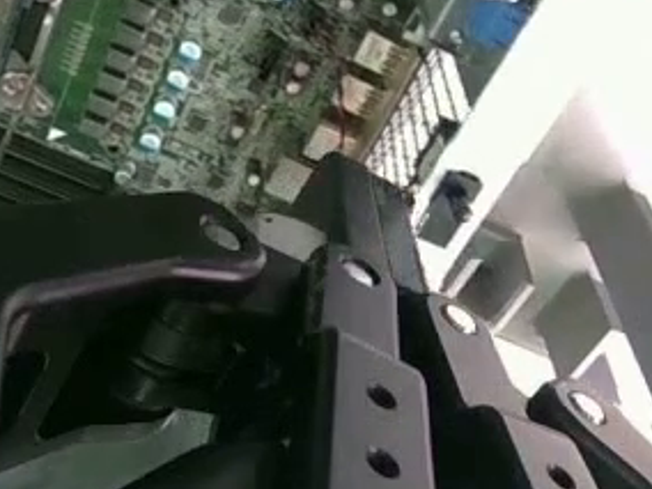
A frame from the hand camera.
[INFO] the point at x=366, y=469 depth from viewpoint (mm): 82
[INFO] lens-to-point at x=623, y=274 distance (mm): 360
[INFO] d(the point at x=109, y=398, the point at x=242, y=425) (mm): 16
